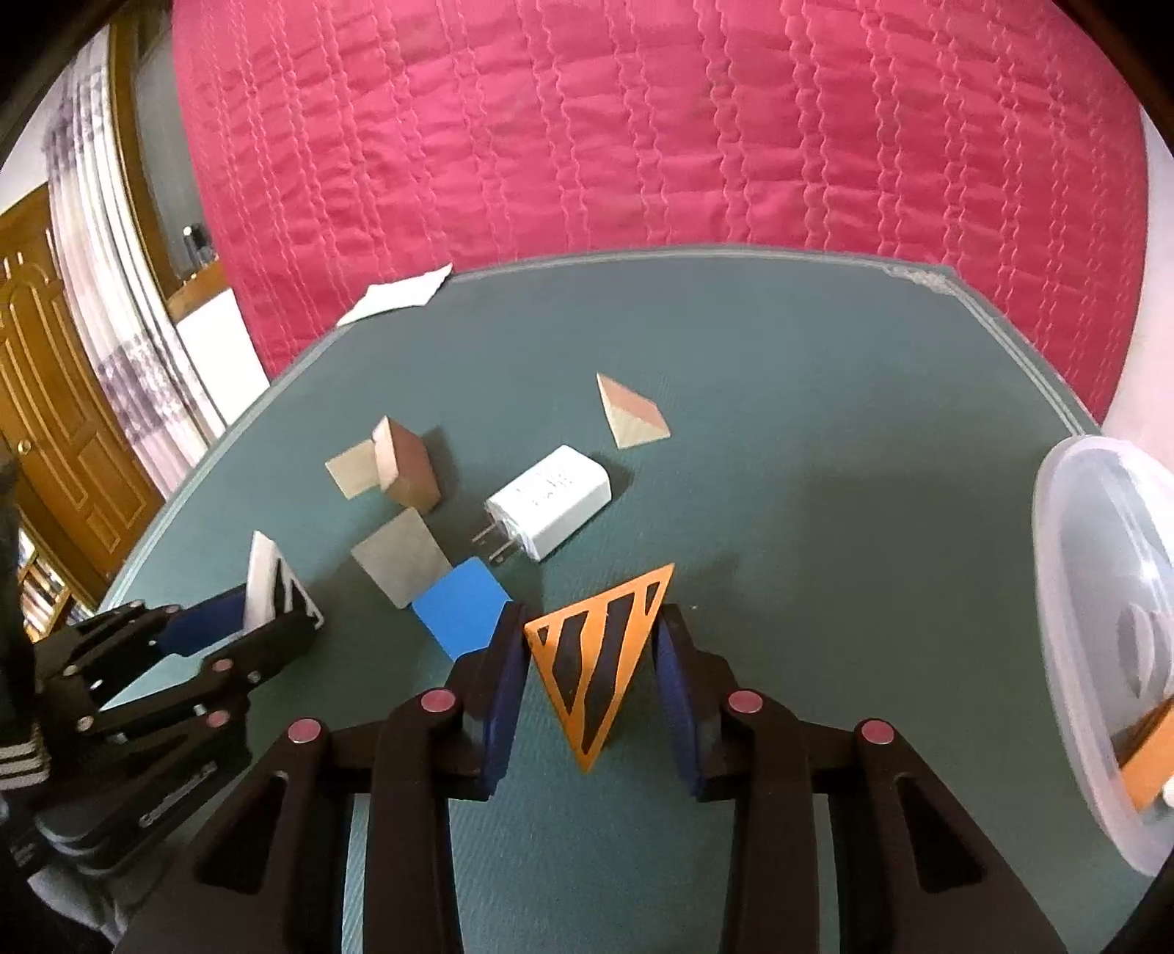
Input: quick one: x, y, z of the white charger from the camera in millimetres? axes x right, y up, z backward.
Output: (-14, -1, -175)
